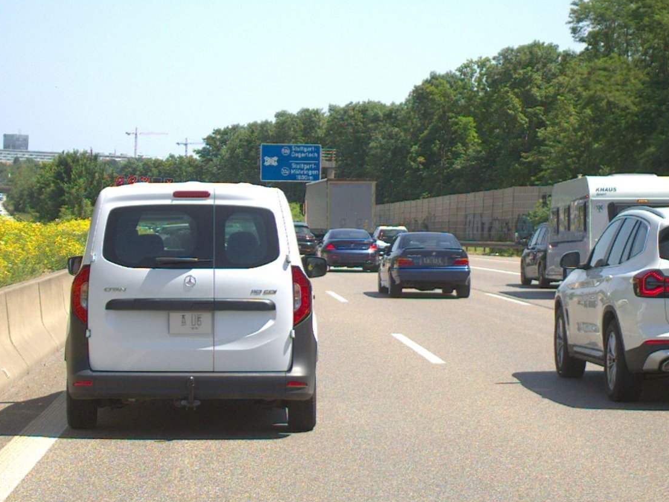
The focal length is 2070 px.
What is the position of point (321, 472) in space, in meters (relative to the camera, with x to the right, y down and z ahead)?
(-0.08, 1.35, 12.67)

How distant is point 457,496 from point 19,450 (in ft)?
11.3

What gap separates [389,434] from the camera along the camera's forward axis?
49.1 feet

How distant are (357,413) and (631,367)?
261cm

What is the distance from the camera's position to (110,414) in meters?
14.7

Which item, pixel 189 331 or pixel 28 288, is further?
pixel 28 288

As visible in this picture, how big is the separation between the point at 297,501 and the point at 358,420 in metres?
4.64

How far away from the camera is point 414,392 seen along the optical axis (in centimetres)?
1865

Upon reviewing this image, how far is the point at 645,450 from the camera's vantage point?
46.1ft

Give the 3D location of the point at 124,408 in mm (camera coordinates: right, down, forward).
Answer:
(-1474, 1094, 14497)

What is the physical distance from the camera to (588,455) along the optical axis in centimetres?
1368

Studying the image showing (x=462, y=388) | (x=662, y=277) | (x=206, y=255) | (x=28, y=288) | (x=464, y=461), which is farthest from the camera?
(x=28, y=288)

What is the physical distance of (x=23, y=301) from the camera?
66.5ft

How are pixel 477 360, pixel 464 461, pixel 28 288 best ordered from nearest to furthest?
pixel 464 461 → pixel 28 288 → pixel 477 360

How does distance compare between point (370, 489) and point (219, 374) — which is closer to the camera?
point (370, 489)

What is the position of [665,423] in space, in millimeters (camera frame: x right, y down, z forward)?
(2541, 1313, 15949)

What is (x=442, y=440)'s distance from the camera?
14.5 meters

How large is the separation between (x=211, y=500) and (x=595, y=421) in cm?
541

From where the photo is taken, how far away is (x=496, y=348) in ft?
82.9

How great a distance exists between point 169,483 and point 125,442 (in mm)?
2229

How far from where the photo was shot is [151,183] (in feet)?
47.7

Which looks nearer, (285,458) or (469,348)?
(285,458)

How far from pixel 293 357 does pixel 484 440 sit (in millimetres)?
1564
